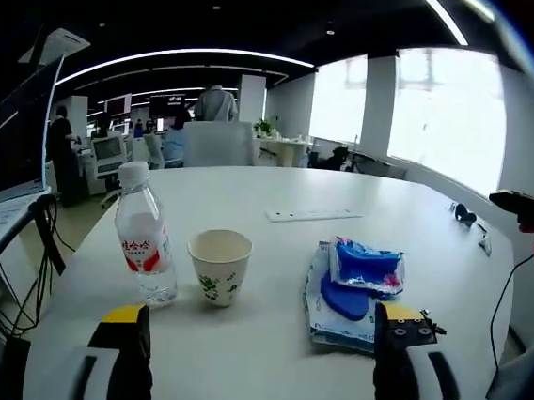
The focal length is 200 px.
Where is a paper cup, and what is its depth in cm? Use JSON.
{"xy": [220, 265], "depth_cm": 19.8}
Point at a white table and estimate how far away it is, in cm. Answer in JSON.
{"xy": [246, 368], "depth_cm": 16.7}
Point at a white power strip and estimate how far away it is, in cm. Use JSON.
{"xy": [312, 215], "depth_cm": 51.2}
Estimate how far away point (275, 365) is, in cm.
17.1
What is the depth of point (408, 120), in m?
1.792
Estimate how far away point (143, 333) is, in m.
0.077
